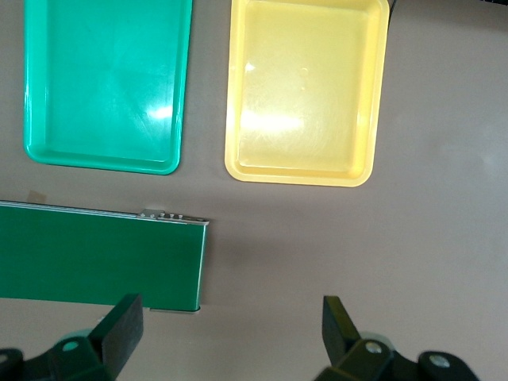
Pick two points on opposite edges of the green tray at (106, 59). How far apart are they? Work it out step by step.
Physical size ≈ 25.2 cm
Opposite edges: (25, 87), (184, 87)
Size in pixels = 184 − 25 = 159 px
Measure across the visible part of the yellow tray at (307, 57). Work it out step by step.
Physical size ≈ 26.2 cm
Opposite edges: (229, 86), (379, 94)
Size in pixels = √((379 − 229)² + (94 − 86)²) = 150 px
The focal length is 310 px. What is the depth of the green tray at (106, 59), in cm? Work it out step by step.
Depth = focal length × physical size ÷ size in pixels = 310 × 25.2 ÷ 159 = 49.1 cm
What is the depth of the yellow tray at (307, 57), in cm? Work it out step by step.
Depth = focal length × physical size ÷ size in pixels = 310 × 26.2 ÷ 150 = 54.1 cm
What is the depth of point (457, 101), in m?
0.575
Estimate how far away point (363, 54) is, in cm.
54.5
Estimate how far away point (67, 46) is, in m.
0.507
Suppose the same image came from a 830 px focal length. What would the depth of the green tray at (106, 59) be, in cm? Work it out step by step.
Depth = focal length × physical size ÷ size in pixels = 830 × 25.2 ÷ 159 = 131.5 cm
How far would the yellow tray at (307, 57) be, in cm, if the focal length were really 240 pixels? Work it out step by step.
Depth = focal length × physical size ÷ size in pixels = 240 × 26.2 ÷ 150 = 41.9 cm
